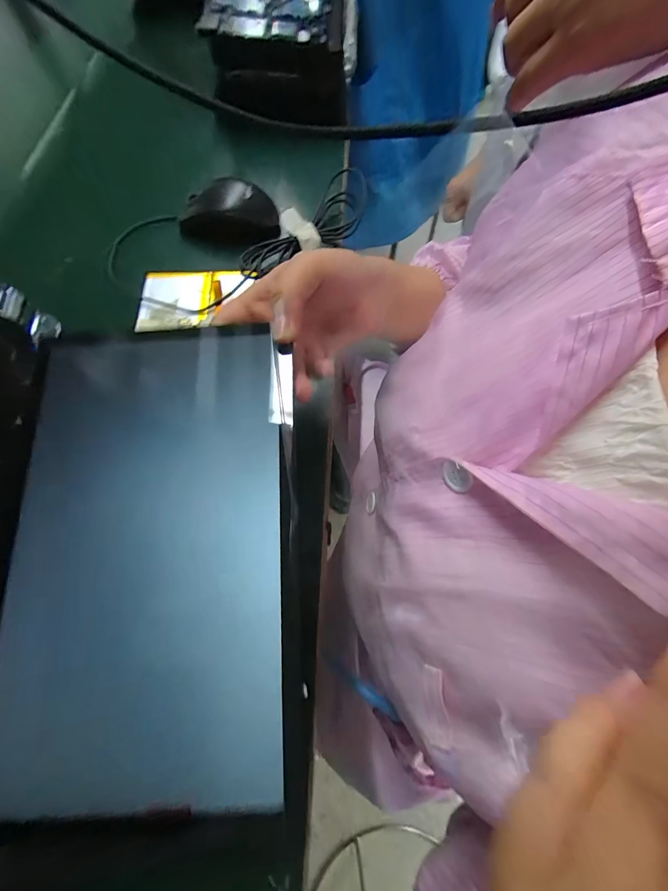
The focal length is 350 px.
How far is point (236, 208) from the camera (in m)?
0.348
